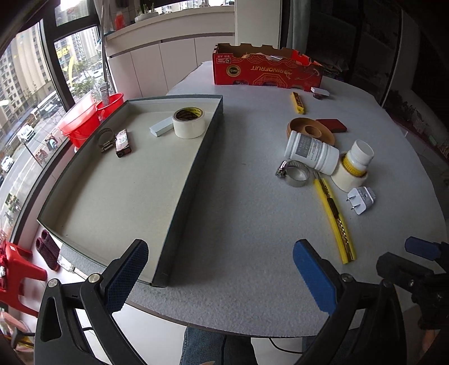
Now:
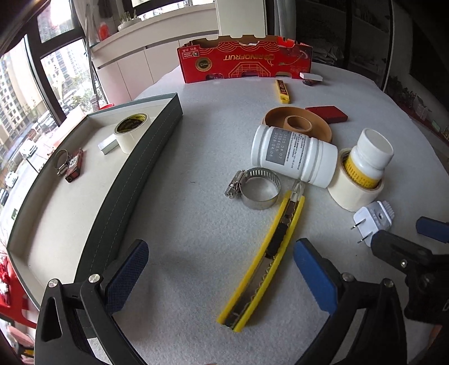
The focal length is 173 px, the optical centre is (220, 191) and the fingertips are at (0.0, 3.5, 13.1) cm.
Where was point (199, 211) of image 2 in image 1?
[252, 185]
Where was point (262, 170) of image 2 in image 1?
[296, 162]
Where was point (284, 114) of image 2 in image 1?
[302, 123]
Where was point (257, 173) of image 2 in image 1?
[292, 164]
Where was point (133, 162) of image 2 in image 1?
[203, 148]
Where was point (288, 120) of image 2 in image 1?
[305, 128]
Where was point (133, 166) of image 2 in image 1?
[203, 151]
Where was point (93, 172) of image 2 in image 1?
[147, 150]
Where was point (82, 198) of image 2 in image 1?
[140, 171]
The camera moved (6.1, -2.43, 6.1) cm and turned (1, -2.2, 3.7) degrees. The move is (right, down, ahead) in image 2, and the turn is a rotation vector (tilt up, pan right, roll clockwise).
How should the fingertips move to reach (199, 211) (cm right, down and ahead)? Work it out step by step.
Match in image 1: (252, 185)
Lens distortion: small
Without the rotation = (252, 185) rotated by (-1, 2.2, -3.7) degrees = (259, 186)
Parallax in x = 259 - 199 = 60 px
Pixels from centre = 259 - 220 = 39 px
Depth = (focal length * move right - pixels from centre * move ahead) / parallax = (173 * 6.1 - 39 * 6.1) / 60 = (1055.3 - 237.9) / 60 = 817.4 / 60 = 13.6 cm
Right of the camera = (x - centre x) * depth / focal length = (199 - 220) * 13.6 / 173 = -1.7 cm
Down from the camera = (y - centre y) * depth / focal length = (211 - 191) * 13.6 / 173 = 1.6 cm
Offset = (right, down, depth) - fingertips = (-1.7, 1.6, 13.6) - (0.0, 3.5, 13.1) = (-1.7, -1.9, 0.5) cm
Between the fingers? maybe
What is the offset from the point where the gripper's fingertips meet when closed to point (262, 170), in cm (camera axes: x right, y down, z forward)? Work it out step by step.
Match in image 1: (296, 162)
Lens distortion: too large to triangulate
Depth ≈ 14.1 cm
Right of the camera ≈ 3.6 cm
Down from the camera ≈ -1.8 cm
Offset = (right, down, depth) - fingertips = (3.6, -1.8, 14.1) - (0.0, 3.5, 13.1) = (3.6, -5.3, 1.0) cm
Between the fingers? no
